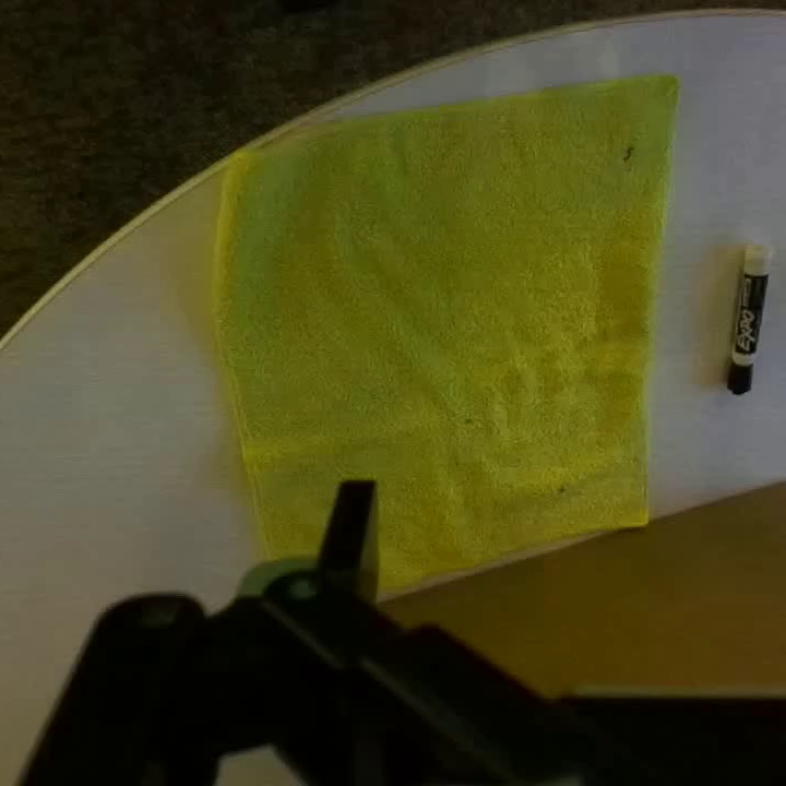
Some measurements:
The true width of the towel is 30.7 cm.
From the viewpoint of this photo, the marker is 60.5 cm away.
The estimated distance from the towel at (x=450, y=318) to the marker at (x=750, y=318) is 23.4 cm.
